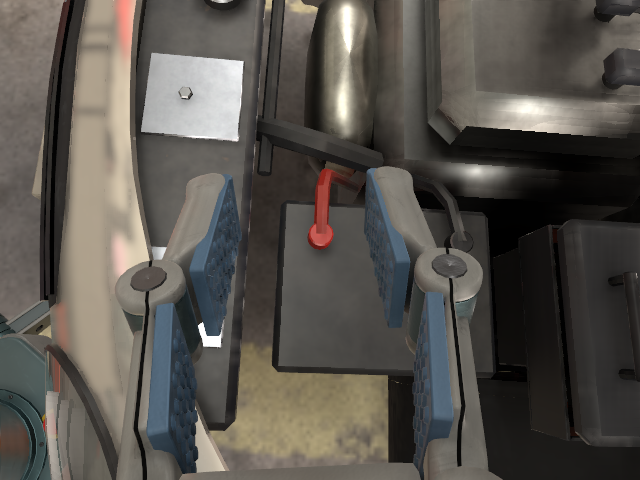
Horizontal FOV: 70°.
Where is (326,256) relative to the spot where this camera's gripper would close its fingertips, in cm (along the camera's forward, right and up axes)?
(31.7, 1.2, -1.9)

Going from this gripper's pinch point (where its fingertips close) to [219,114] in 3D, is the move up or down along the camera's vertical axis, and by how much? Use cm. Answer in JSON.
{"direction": "up", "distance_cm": 12.2}

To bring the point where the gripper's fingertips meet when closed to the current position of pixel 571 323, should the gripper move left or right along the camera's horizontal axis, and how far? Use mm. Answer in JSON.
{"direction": "right", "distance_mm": 231}

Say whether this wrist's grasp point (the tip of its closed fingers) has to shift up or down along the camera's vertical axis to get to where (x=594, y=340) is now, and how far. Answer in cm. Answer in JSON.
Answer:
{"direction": "down", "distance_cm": 9.1}

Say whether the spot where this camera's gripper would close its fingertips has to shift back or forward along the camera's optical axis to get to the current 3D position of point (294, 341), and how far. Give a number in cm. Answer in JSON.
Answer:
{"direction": "forward", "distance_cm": 29.5}

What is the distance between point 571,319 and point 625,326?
4.5cm

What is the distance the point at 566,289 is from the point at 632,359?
77 mm

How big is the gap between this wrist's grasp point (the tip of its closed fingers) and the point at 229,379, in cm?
30.6

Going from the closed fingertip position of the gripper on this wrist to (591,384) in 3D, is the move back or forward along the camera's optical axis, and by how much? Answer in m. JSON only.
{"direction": "forward", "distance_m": 0.255}

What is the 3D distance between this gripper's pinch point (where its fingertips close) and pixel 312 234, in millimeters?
300

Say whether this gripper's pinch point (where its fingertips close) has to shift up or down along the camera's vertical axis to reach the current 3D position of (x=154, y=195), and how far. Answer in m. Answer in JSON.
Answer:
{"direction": "up", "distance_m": 0.039}

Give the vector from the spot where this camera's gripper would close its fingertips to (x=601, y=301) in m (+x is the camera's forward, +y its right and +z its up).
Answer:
(0.271, 0.256, -0.058)

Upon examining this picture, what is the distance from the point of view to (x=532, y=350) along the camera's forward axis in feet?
1.539

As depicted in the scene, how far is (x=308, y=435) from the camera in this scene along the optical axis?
115.2cm

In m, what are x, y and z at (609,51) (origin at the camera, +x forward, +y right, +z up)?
(0.479, 0.303, 0.197)

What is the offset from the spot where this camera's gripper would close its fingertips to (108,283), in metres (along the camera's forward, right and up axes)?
(0.254, -0.175, -0.040)

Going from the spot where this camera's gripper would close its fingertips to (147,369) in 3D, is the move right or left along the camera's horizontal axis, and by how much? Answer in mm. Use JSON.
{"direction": "left", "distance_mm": 26}

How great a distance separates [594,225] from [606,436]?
18.4 cm

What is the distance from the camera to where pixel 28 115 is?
1266 millimetres

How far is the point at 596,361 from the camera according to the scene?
0.394 metres
